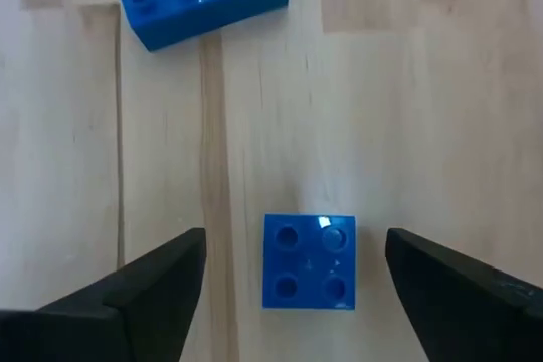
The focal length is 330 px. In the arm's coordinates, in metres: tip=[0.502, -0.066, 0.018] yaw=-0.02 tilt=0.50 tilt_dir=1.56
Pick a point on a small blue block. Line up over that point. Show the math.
Small blue block: at (309, 240)
Going straight down, the gripper lands at: (298, 240)
Error right in the picture ≈ 0.003 m
Error up in the picture ≈ 0.000 m
Picture right, in the arm's axes = (cos(yaw), sin(yaw)) = (cos(-0.02), sin(-0.02)) = (1.000, -0.020)
Picture up, in the arm's axes = (-sin(yaw), cos(yaw)) = (0.020, 1.000)
Move = error right * picture right + error up * picture up = 0.003 * (1.000, -0.020) + 0.000 * (0.020, 1.000) = (0.003, 0.000) m
Target = tip + move = (0.502, -0.066) + (0.003, 0.000) = (0.505, -0.066) m
Length of the move = sqrt(0.003^2 + 0.000^2) = 0.003 m
Lined up already (within 0.02 m)? 0.003 < 0.02, so yes
